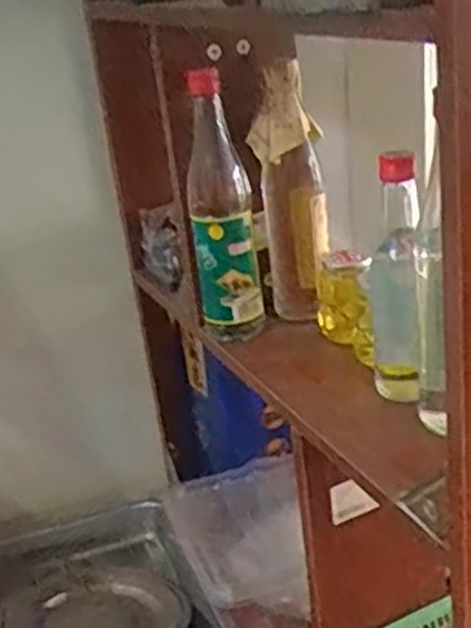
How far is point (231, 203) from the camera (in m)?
0.824
